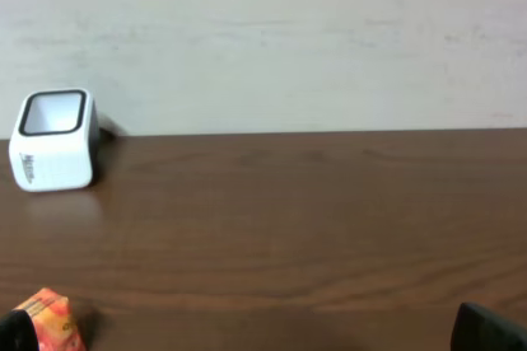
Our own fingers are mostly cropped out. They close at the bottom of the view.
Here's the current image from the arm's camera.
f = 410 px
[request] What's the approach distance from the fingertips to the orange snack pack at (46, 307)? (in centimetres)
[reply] 12.5 cm.
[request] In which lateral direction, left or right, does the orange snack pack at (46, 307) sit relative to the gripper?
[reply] Left.
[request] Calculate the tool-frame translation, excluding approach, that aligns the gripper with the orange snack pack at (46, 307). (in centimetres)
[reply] Left: 11.6 cm and down: 9.3 cm.
